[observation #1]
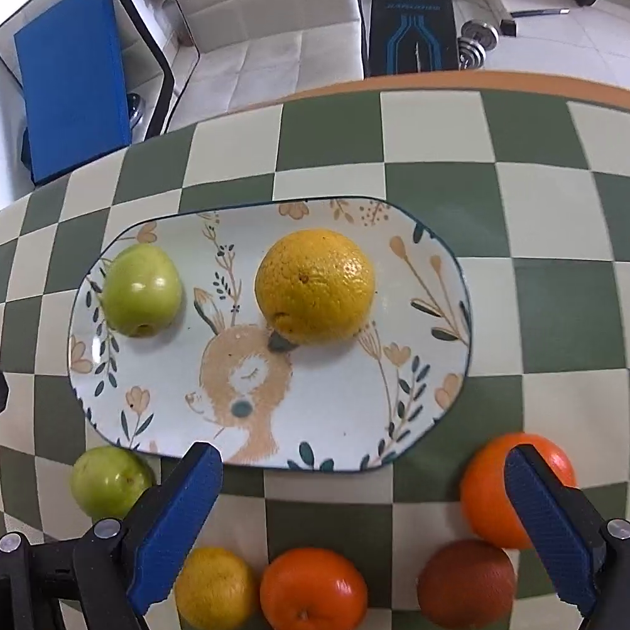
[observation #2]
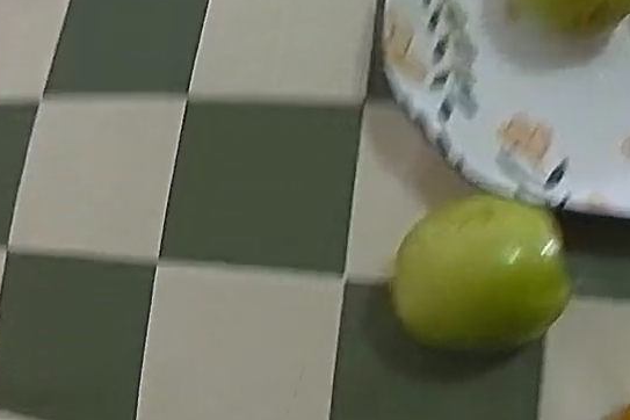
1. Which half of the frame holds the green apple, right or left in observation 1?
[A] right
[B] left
B
